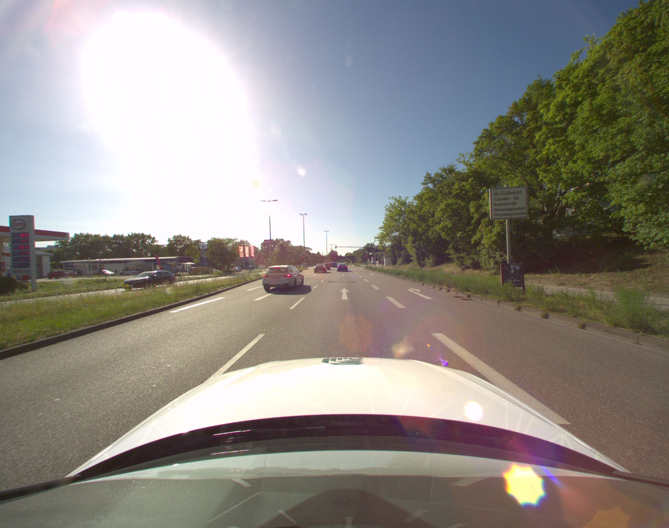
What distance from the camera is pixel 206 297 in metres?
11.7

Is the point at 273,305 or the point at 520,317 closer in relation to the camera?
the point at 520,317

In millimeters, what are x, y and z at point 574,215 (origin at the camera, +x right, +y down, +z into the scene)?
(12456, -2445, 13248)

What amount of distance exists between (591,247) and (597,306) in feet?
35.0

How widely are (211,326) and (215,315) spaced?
1307 millimetres

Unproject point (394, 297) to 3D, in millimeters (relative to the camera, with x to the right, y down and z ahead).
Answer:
(2364, 1497, 10713)

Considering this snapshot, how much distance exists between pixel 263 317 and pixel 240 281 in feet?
45.1

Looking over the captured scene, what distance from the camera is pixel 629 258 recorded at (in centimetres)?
1062

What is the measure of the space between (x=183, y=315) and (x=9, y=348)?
3393 mm

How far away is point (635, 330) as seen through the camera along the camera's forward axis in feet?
15.5

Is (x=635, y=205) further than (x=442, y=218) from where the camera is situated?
No

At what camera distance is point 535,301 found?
22.9 feet

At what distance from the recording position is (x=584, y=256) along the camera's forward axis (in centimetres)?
1286

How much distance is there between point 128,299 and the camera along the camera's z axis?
8.80 m

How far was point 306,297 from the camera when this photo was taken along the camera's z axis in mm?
11153

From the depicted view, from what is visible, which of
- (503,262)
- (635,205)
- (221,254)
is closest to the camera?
(635,205)

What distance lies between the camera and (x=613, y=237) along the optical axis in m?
13.4

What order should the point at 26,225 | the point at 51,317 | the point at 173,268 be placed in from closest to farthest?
1. the point at 51,317
2. the point at 26,225
3. the point at 173,268

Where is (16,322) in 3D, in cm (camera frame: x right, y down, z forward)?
(-621, 115, 483)

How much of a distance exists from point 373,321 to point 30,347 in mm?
6778

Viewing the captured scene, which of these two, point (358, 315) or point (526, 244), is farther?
point (526, 244)

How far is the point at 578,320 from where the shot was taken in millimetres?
5758

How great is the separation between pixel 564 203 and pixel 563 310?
10950mm
